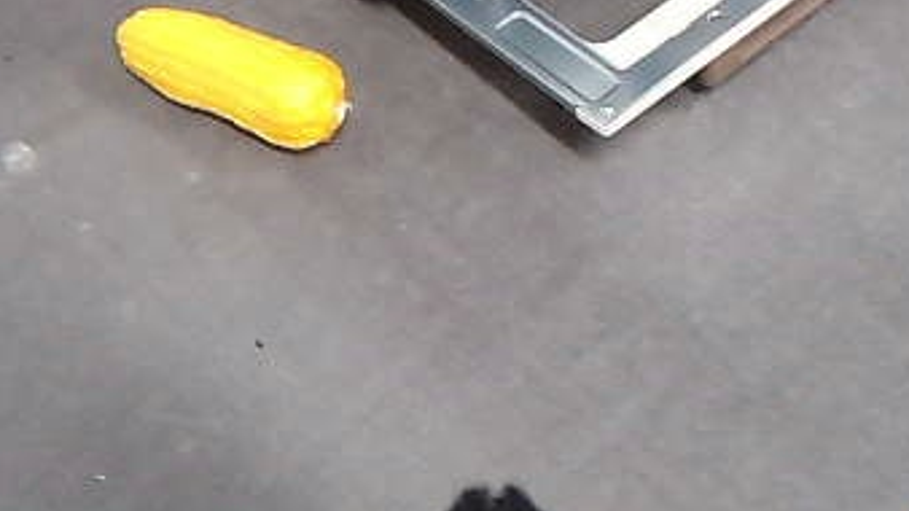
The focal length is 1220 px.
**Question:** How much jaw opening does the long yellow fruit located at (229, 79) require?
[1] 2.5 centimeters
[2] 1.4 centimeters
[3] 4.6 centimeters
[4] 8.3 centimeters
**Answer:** 3

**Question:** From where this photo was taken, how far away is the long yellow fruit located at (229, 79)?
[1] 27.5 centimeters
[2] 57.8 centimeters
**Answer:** 2

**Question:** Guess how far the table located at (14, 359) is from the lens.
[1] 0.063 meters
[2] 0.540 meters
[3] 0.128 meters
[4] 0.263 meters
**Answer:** 2

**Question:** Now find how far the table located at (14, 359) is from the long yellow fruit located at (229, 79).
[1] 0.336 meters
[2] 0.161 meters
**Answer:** 2

